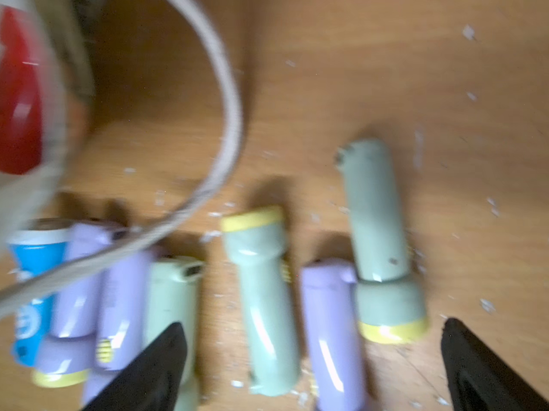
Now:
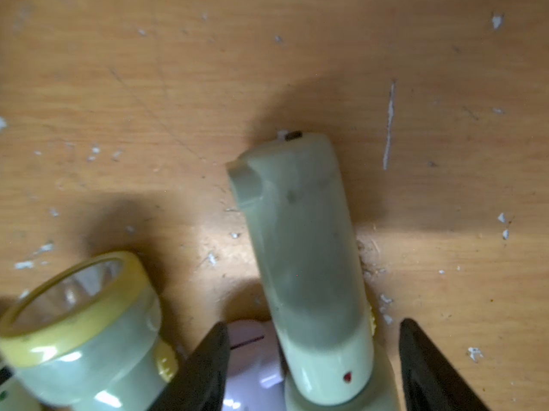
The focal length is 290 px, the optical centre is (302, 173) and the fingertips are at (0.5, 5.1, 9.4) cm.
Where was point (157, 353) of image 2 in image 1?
[283, 260]
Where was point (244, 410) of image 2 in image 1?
[331, 287]
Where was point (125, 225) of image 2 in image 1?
[272, 194]
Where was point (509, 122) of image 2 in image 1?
[486, 145]
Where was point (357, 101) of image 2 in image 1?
[400, 132]
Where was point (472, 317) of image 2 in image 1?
[481, 273]
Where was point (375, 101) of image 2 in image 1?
[409, 132]
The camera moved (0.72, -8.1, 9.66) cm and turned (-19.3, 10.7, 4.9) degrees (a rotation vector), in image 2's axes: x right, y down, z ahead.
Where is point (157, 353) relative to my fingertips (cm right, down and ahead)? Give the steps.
Match in image 1: (283, 260)
Lens distortion: small
With the camera's turn undone = (283, 260) rotated by (19.3, -10.7, -4.9) degrees = (232, 164)
Parallax in y = 164 - 353 = -189 px
Pixels from centre = 164 - 173 = -9 px
Depth = (focal length · move down - pixels from centre · move ahead) / parallax = (290 · (-8.1) - (-9) · 9.66) / (-189) = (-2349 - (-86.94)) / (-189) = -2262.06 / (-189) = 12.0 cm
Right of the camera ≈ -6.1 cm
Down from the camera ≈ 7.0 cm
From the fingertips = (right, down, depth) - fingertips = (-6.1, 7.0, 12.0) - (0.5, 5.1, 9.4) = (-6.6, 1.9, 2.6) cm
Between the fingers? no
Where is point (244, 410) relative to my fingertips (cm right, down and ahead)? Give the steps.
Match in image 1: (331, 287)
Lens distortion: small
With the camera's turn undone = (331, 287) rotated by (19.3, -10.7, -4.9) degrees = (281, 183)
Parallax in y = 183 - 410 = -227 px
Pixels from centre = 183 - 173 = 10 px
Depth = (focal length · move down - pixels from centre · move ahead) / parallax = (290 · (-8.1) - 10 · 9.66) / (-227) = (-2349 - 96.6) / (-227) = -2445.6 / (-227) = 10.8 cm
Right of the camera ≈ -2.2 cm
Down from the camera ≈ 8.3 cm
From the fingertips = (right, down, depth) - fingertips = (-2.2, 8.3, 10.8) - (0.5, 5.1, 9.4) = (-2.7, 3.2, 1.4) cm
Between the fingers? no
